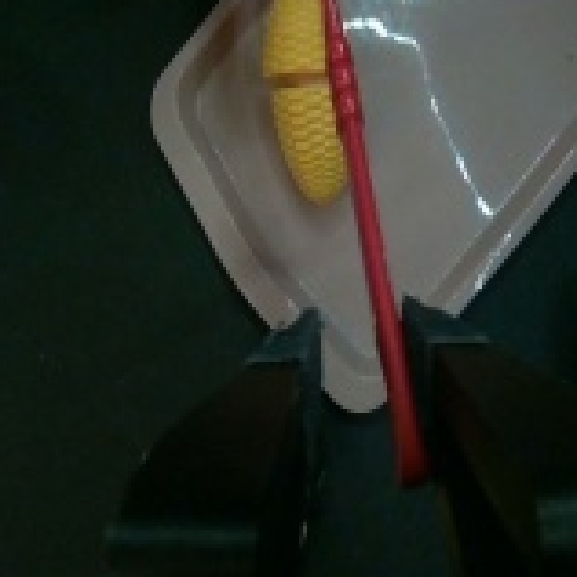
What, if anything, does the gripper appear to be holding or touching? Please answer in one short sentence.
The gripper appears to have a slender red rod between its jaws.

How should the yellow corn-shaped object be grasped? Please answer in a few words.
Gently, across its narrow width.

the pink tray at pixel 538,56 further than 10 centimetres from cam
Yes

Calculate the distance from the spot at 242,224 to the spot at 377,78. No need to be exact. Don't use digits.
Nine centimetres

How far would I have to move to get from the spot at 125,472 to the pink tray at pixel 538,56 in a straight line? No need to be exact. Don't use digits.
Twenty-five centimetres

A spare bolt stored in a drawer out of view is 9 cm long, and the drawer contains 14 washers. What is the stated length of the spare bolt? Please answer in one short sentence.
The spare bolt is 9 cm long.

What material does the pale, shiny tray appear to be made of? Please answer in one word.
Plastic

